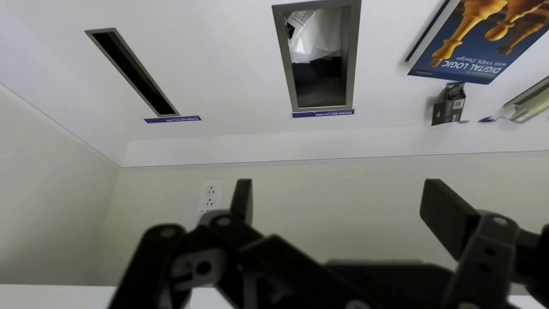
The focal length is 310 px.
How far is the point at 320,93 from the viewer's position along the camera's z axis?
89.8 cm

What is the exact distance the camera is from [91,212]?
3.127ft

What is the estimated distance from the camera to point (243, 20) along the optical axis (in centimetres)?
61.5

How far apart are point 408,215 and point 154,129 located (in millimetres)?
804

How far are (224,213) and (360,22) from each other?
0.601 metres

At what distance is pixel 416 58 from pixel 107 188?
971mm

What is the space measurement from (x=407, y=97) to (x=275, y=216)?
489 millimetres

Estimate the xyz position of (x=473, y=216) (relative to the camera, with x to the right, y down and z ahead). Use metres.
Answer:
(0.078, 0.024, 0.124)

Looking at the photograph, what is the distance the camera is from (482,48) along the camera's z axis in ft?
2.013

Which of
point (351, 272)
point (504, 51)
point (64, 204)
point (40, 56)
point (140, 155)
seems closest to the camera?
point (351, 272)

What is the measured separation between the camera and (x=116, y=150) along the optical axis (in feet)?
3.420

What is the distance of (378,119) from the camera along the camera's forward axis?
3.025 ft

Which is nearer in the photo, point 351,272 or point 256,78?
point 351,272

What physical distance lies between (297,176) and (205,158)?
0.305 metres

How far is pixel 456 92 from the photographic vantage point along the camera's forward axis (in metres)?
0.770

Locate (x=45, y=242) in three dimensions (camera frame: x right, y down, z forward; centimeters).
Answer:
(-58.4, 22.1, 79.9)

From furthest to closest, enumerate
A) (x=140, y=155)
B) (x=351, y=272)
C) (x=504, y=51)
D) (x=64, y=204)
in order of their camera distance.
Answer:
(x=140, y=155) → (x=64, y=204) → (x=504, y=51) → (x=351, y=272)

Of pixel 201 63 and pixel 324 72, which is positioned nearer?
pixel 201 63

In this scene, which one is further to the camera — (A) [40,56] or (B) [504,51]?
(A) [40,56]

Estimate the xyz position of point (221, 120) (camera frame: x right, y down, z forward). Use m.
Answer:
(-0.166, -0.106, 0.947)

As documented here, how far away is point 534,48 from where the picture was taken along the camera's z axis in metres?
0.647

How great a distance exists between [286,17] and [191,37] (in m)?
0.201

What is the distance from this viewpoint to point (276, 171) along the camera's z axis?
3.217ft
